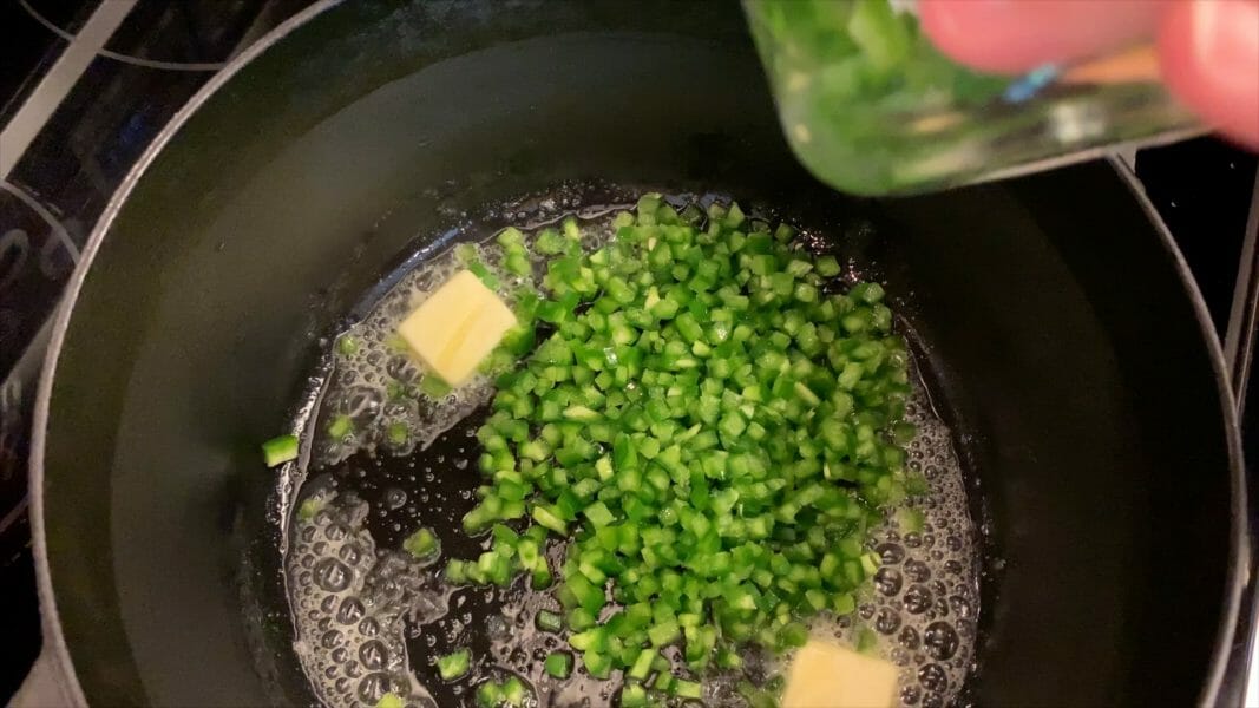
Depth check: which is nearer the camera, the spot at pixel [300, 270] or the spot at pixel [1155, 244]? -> spot at pixel [1155, 244]
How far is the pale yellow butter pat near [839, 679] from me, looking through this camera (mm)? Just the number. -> 386
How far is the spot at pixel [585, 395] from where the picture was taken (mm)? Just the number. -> 421
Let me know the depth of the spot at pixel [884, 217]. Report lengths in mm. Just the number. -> 439
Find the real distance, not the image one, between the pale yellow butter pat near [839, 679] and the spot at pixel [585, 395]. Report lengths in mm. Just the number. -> 114
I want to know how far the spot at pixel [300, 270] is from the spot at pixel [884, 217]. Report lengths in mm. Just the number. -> 188
